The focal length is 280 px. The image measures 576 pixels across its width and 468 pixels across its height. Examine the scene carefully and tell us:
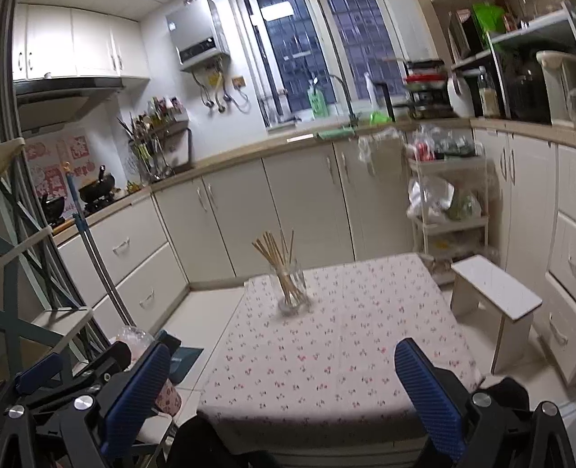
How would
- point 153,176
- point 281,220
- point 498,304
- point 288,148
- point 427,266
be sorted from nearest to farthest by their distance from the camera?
point 498,304 → point 427,266 → point 288,148 → point 281,220 → point 153,176

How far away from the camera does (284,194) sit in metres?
1.503

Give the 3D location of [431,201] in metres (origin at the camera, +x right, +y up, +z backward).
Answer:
(0.638, 0.160, -1.123)

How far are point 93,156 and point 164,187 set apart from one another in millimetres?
831

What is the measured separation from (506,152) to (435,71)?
0.773m

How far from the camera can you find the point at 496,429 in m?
0.048

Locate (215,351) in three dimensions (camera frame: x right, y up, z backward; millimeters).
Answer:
(-359, -567, -1246)

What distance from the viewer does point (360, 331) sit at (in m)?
0.551

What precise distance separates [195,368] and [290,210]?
3.144 ft

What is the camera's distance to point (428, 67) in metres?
1.304

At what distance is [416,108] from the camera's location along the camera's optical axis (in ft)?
4.068

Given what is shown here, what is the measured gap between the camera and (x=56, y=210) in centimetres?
108.6

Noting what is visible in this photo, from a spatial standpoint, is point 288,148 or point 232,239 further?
point 232,239

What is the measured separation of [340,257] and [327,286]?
2.859 feet

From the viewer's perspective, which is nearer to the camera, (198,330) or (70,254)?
(70,254)

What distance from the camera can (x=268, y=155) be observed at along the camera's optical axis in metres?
1.434

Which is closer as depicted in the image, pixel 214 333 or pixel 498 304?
pixel 498 304

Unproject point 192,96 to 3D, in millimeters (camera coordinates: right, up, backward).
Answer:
(-727, 1094, -1895)

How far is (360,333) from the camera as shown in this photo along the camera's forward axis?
0.542 m

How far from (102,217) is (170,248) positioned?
0.585 m

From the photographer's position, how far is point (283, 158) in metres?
1.427

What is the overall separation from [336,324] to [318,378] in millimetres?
159

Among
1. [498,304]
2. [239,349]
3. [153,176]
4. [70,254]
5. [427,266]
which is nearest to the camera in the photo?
[239,349]
